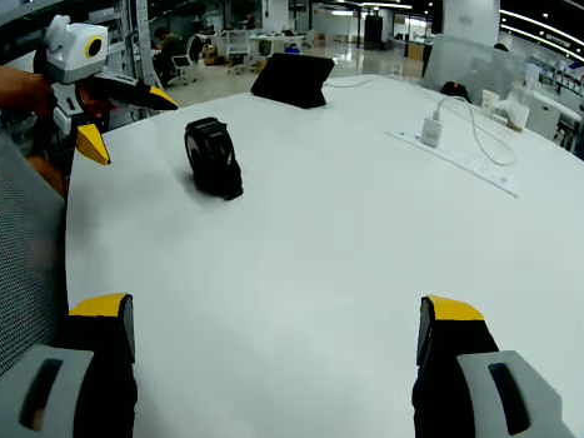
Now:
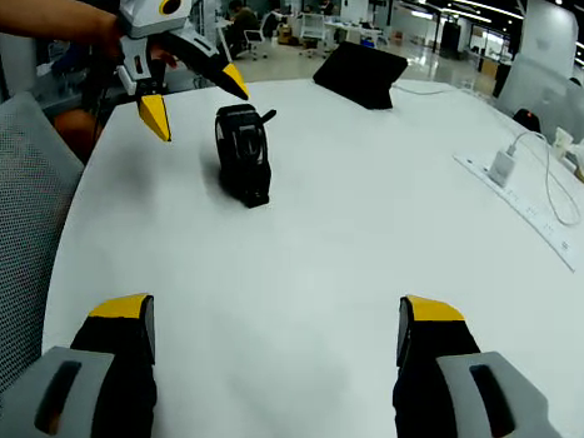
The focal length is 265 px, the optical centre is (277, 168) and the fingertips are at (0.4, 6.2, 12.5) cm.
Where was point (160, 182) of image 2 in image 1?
[142, 194]
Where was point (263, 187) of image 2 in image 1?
[237, 180]
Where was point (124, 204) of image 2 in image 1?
[111, 221]
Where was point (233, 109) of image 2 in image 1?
[200, 122]
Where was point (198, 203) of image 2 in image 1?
[182, 205]
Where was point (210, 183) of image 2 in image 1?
[187, 188]
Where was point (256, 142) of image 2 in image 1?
[226, 144]
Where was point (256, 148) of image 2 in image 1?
[226, 150]
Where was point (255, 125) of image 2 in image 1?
[223, 132]
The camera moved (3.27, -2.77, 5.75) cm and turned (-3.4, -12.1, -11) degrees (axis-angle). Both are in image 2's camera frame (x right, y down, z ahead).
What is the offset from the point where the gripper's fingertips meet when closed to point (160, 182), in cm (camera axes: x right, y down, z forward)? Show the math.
Same point in image 1: (142, 194)
Lens distortion: too large to triangulate
Depth by eye ≈ 31.0 cm
Right of the camera ≈ -14.6 cm
Down from the camera ≈ 1.7 cm
Offset = (right, down, depth) - fingertips = (-14.6, 1.7, 31.0) - (0.4, 6.2, 12.5) = (-15.0, -4.5, 18.5) cm
Between the fingers? no
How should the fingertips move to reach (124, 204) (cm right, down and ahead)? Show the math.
Same point in image 1: (111, 221)
Lens distortion: too large to triangulate
Depth by eye ≈ 27.1 cm
Right of the camera ≈ -17.8 cm
Down from the camera ≈ 4.2 cm
Offset = (right, down, depth) - fingertips = (-17.8, 4.2, 27.1) - (0.4, 6.2, 12.5) = (-18.2, -2.0, 14.6) cm
Between the fingers? no
